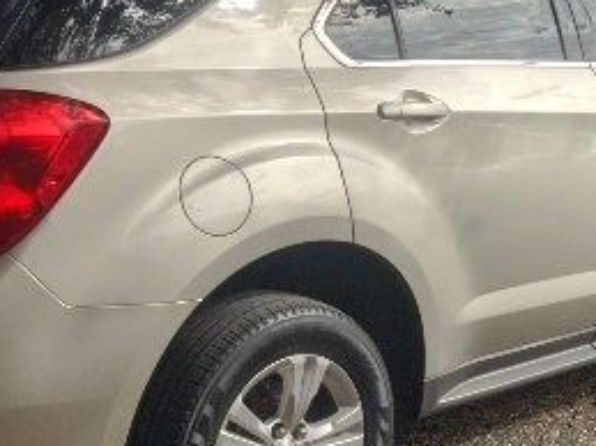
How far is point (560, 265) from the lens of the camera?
151 inches

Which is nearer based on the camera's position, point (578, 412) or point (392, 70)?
point (392, 70)

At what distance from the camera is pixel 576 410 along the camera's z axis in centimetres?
452

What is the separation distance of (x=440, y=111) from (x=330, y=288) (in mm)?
525

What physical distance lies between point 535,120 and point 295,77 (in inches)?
32.8

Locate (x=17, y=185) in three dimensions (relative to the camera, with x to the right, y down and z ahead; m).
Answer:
(-0.56, -0.08, 2.73)

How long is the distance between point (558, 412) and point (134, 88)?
2.19 metres

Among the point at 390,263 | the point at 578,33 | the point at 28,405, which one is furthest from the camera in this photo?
the point at 578,33

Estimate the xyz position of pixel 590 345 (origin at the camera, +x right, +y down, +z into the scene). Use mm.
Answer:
(863, 363, 4065)

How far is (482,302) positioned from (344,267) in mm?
464

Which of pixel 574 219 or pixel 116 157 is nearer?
pixel 116 157

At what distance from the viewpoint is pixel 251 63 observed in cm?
312

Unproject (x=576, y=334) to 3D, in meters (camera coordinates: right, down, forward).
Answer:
(0.80, 0.32, 3.97)

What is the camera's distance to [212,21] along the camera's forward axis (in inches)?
122

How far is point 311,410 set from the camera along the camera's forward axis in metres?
3.33

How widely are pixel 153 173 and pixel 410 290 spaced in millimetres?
845

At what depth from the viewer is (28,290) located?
271 centimetres

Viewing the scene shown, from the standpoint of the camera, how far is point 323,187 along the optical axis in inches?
123

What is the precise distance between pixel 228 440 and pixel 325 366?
0.31 meters

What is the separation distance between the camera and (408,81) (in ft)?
11.2

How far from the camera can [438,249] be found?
3.44 m

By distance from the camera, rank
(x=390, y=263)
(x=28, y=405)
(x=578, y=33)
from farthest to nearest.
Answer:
(x=578, y=33)
(x=390, y=263)
(x=28, y=405)

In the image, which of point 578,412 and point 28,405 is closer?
point 28,405
